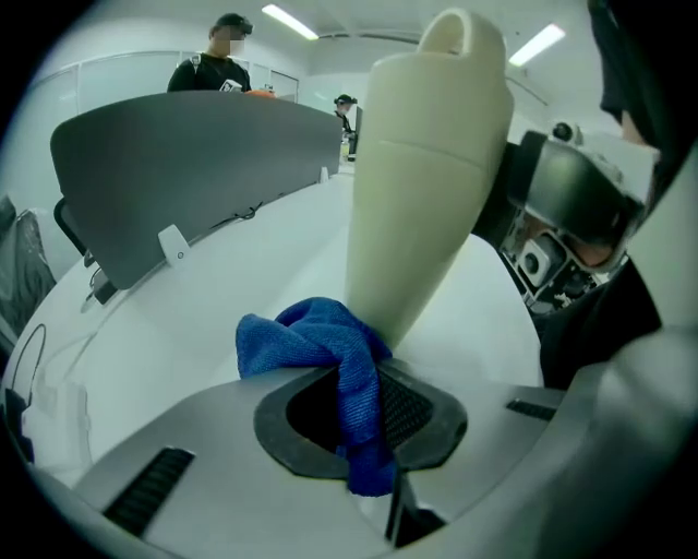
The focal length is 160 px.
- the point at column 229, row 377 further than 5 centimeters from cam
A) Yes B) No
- A) Yes
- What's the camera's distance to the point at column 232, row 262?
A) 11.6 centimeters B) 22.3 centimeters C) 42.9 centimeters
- B) 22.3 centimeters
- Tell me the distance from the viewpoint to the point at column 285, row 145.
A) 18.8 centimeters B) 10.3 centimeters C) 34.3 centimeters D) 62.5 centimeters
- C) 34.3 centimeters
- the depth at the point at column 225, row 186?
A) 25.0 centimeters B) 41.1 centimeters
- A) 25.0 centimeters
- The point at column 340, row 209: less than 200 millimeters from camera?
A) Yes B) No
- B) No
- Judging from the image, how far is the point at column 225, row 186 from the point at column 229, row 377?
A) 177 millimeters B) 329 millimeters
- B) 329 millimeters
